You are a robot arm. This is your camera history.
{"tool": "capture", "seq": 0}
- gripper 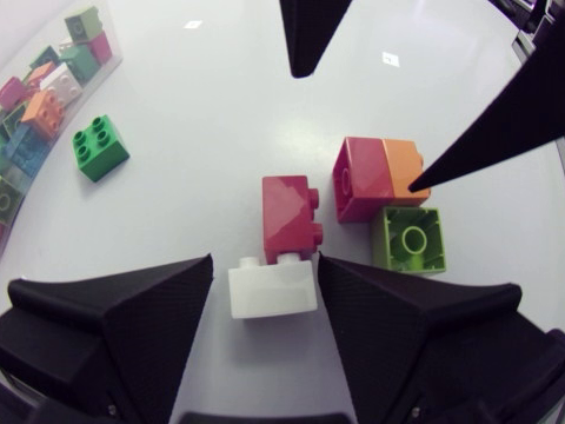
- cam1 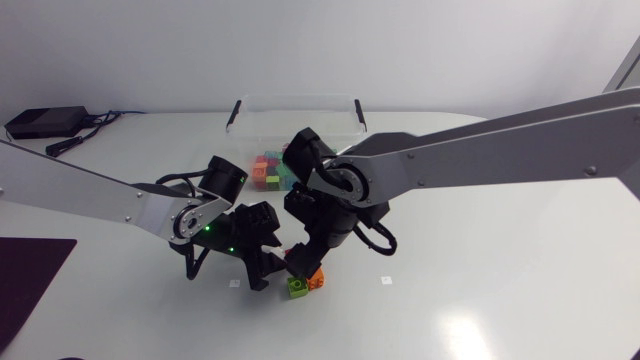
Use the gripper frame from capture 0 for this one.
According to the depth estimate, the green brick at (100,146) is 13.2 cm from the camera.
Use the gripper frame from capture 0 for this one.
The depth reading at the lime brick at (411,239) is 11.7 cm.
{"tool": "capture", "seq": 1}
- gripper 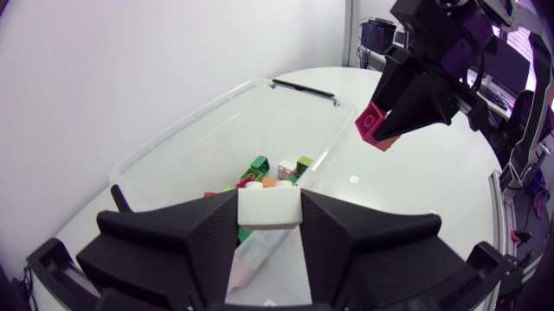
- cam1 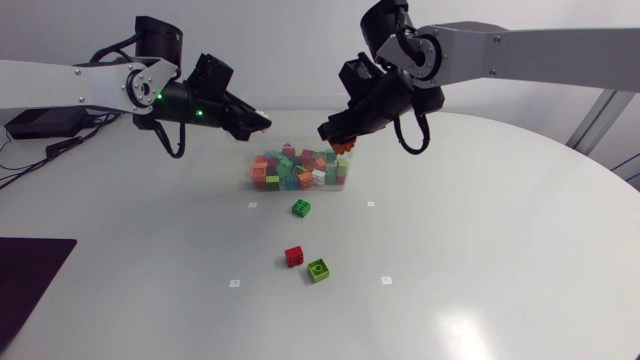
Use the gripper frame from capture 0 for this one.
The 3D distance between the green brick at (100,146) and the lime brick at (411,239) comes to 18.0 cm.
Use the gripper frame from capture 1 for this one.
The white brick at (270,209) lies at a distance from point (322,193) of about 28.1 cm.
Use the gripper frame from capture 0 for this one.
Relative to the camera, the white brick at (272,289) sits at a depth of 9.4 cm.
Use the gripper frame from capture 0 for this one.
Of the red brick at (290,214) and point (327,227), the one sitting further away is point (327,227).
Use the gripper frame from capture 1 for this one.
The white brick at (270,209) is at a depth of 9.2 cm.
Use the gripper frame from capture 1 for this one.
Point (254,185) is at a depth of 10.2 cm.
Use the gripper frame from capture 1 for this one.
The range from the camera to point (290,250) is 26.8 cm.
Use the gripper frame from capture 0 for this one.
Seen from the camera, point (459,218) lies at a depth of 13.9 cm.
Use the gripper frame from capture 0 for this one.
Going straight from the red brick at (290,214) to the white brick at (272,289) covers 3.0 cm.
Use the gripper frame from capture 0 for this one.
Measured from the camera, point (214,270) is 12.7 cm away.
